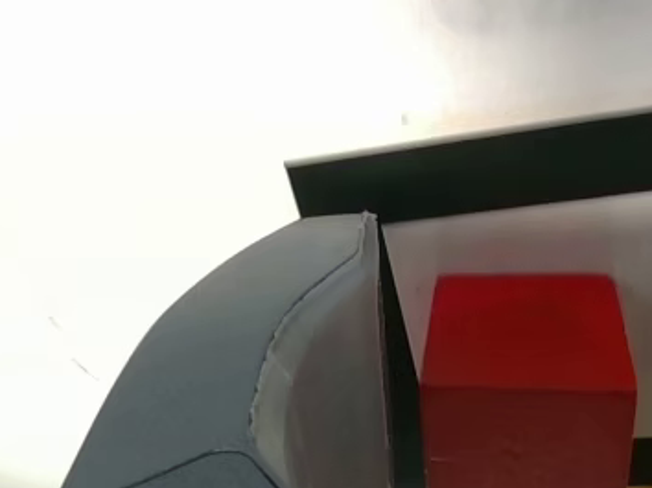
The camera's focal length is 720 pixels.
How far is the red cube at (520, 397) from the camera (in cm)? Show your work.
Real span ≈ 3.9 cm
Opposite edges: (420, 397), (636, 397)
Span in pixels = 636 − 420 = 216 px
Distance from the camera = focal length × real span / span in pixels = 720 × 3.9 / 216 = 13.0 cm
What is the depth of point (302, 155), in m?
0.16
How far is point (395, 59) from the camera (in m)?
0.14
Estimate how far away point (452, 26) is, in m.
0.14
